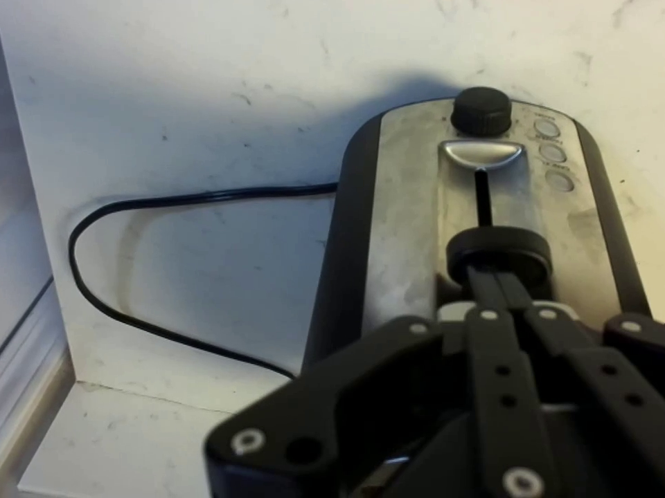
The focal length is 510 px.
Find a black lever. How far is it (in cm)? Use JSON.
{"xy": [499, 243], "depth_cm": 17.2}
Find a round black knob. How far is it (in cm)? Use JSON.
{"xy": [483, 111], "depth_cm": 23.5}
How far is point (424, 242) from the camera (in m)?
0.20
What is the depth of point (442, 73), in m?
0.27
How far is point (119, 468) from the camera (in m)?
0.51
